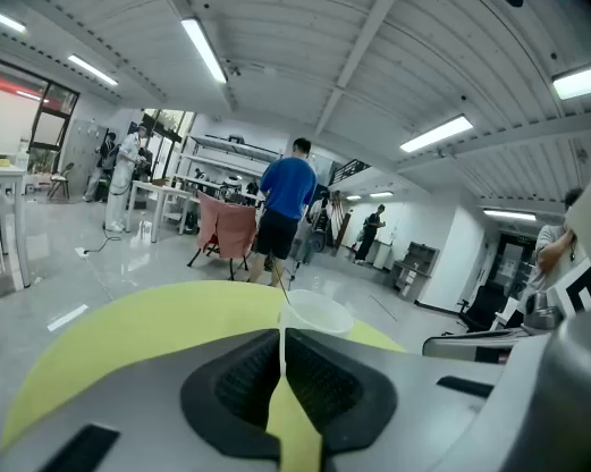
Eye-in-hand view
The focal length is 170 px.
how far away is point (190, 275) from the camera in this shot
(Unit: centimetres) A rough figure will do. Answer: 170 centimetres.
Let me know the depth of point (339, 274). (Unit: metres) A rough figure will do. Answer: 3.96 metres.
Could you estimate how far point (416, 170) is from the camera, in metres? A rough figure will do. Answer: 3.88 metres.
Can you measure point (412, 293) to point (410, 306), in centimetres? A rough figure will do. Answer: 50 centimetres.
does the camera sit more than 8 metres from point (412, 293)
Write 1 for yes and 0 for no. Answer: 0
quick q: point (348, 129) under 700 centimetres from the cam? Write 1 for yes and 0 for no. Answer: 1
